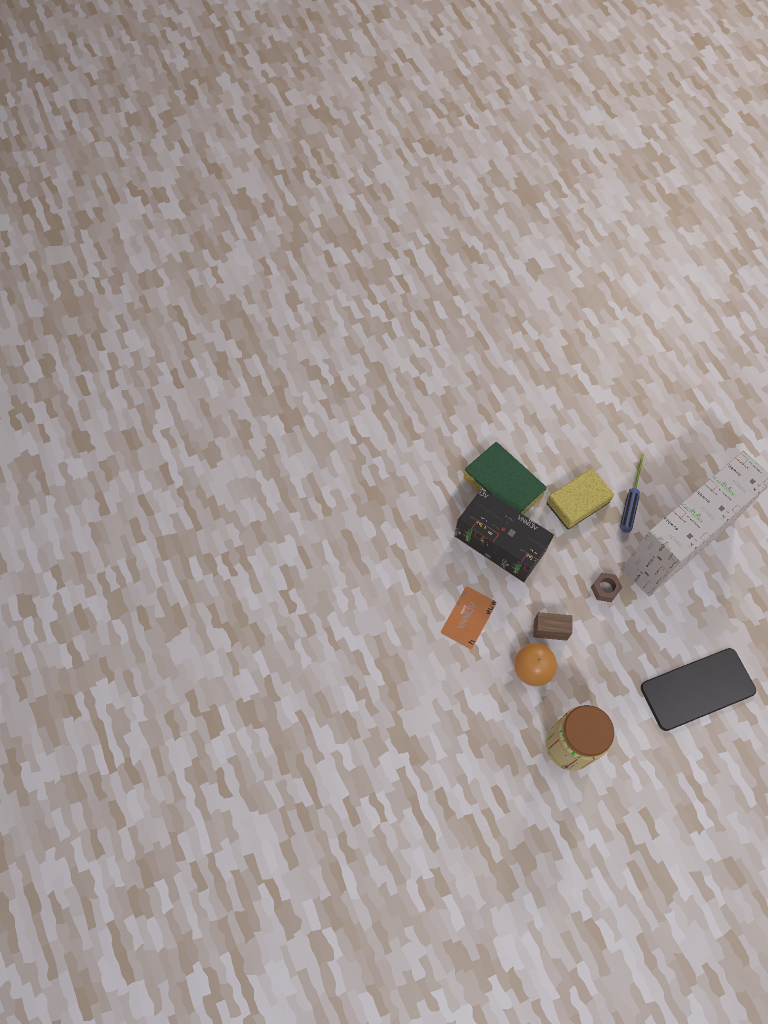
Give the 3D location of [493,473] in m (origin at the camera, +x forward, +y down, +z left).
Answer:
(1.438, -0.061, -0.174)

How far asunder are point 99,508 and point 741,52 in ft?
5.142

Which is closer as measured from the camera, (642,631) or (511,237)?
(642,631)

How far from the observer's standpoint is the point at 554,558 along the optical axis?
4.658ft

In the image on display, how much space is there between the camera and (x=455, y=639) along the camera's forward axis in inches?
53.79

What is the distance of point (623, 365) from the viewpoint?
1560mm

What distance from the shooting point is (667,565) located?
1.287 meters

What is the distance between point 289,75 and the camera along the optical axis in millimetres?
1824

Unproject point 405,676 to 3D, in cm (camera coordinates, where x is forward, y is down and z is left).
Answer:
(134.4, 24.4, -3.2)

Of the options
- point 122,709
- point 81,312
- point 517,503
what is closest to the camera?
point 122,709

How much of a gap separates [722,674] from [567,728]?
0.305 metres

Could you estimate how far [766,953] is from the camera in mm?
1202

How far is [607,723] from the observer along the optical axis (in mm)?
1190

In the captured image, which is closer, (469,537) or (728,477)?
(728,477)

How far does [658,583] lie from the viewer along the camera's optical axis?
1.343m

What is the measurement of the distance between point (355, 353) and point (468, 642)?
54.1 cm

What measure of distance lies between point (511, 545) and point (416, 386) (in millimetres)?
350

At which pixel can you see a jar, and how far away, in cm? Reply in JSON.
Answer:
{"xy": [580, 737], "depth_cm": 118.3}

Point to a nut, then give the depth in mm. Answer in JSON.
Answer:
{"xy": [611, 581], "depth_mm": 1392}
